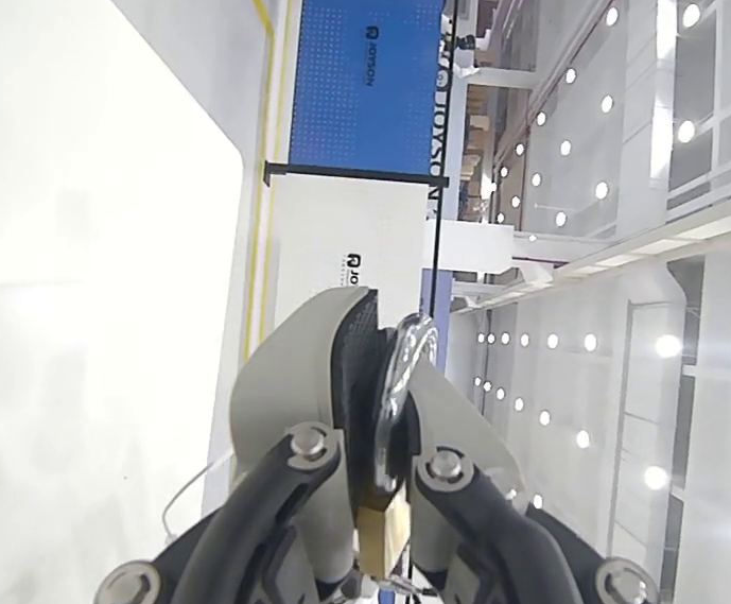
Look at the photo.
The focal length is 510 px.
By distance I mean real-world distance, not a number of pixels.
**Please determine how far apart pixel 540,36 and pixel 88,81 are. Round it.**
That's roughly 825 cm.

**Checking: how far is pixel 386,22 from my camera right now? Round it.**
Roughly 352 cm.

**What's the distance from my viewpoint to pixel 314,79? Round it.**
It's about 351 cm away.

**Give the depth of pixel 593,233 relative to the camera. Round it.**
675 cm or so.

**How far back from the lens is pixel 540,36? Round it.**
It's about 728 cm away.

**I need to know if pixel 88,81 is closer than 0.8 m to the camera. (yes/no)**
yes

